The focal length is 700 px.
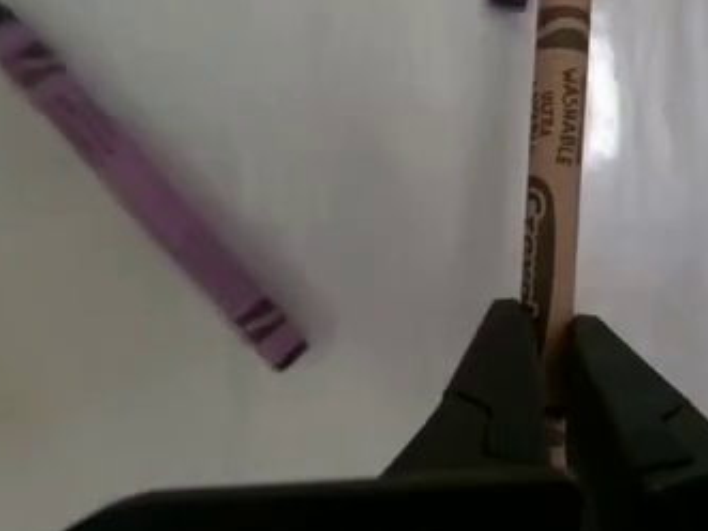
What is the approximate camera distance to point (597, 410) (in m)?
0.072

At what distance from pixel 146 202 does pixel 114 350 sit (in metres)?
0.033

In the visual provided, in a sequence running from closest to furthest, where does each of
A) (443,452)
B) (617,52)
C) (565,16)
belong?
1. (443,452)
2. (565,16)
3. (617,52)

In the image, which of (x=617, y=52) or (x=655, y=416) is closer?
(x=655, y=416)

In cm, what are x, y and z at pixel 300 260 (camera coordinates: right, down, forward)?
(-1.0, -0.1, 14.8)

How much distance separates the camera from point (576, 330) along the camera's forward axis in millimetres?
93

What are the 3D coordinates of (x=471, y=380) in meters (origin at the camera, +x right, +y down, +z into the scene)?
(0.014, 0.013, 0.080)

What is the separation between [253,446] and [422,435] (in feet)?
0.299

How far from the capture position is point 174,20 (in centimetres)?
14.4

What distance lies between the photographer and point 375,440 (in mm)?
151

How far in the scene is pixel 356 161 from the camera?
0.473ft

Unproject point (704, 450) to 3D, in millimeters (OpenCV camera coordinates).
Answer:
(32, 17, 60)

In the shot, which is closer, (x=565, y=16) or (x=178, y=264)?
(x=565, y=16)

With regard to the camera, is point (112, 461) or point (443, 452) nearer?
point (443, 452)

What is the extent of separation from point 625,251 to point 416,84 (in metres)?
0.056

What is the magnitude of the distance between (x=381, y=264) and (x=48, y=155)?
0.069 metres

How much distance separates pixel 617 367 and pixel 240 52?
100mm

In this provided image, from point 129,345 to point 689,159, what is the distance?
123 millimetres

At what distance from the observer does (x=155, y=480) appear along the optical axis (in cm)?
15.6

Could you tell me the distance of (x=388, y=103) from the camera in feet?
0.466

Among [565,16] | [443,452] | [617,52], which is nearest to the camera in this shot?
[443,452]

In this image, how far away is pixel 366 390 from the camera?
150mm

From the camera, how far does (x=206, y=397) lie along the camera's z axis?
0.502ft
